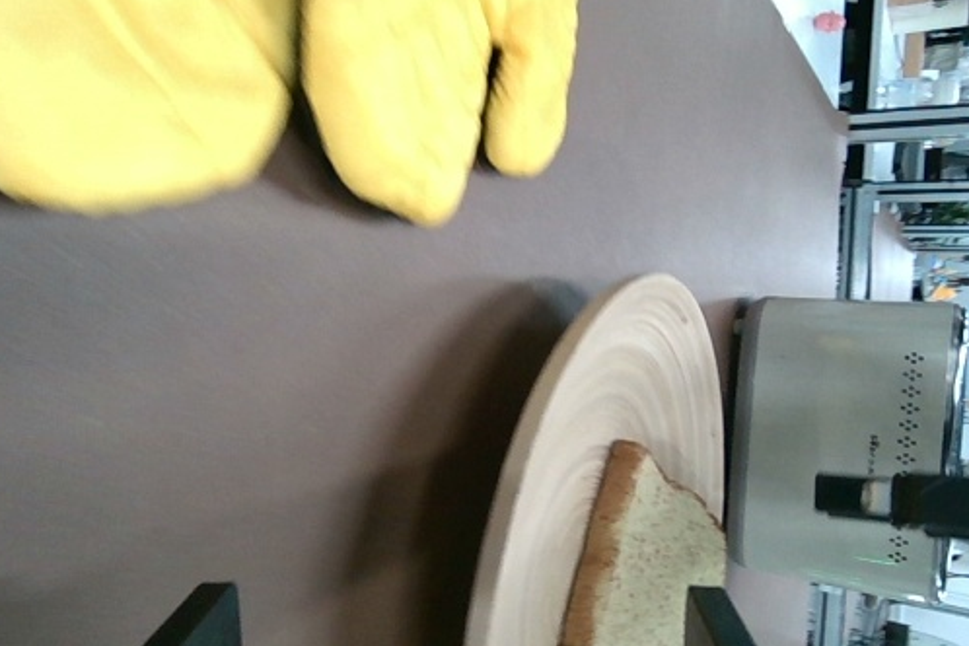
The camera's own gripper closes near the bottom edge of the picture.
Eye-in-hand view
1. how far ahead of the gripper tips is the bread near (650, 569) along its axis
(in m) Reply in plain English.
In the gripper's forward direction, the gap from the tips to the bread near (650, 569) measures 0.212 m.
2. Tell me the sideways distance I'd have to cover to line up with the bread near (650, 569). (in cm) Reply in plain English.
The lateral move that lines the hand up with the bread near (650, 569) is 8.1 cm right.
